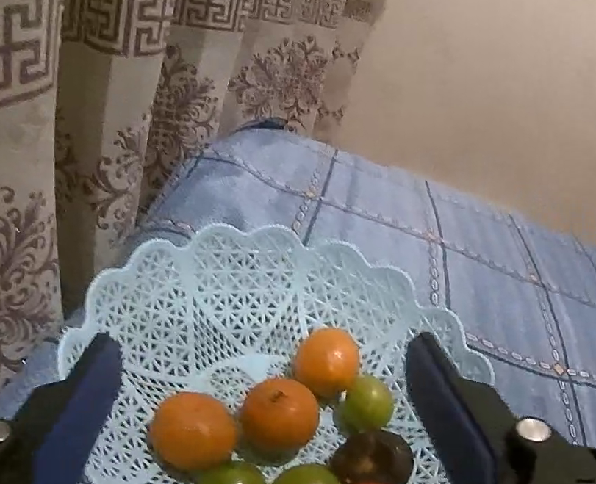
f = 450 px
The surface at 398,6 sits 40 inches from the camera.
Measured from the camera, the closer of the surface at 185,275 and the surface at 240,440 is the surface at 240,440.
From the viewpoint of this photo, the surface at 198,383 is 9 inches away.
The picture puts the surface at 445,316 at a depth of 10 inches.
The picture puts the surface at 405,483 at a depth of 8 inches.
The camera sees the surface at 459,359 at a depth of 10 inches.
